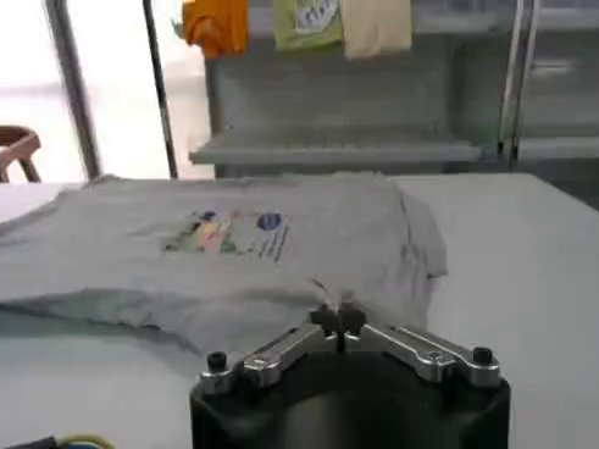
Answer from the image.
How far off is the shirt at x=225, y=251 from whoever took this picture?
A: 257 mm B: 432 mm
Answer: B
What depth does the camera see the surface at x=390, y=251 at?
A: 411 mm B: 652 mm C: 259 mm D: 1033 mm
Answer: A
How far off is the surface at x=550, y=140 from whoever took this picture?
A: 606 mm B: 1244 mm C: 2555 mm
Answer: B
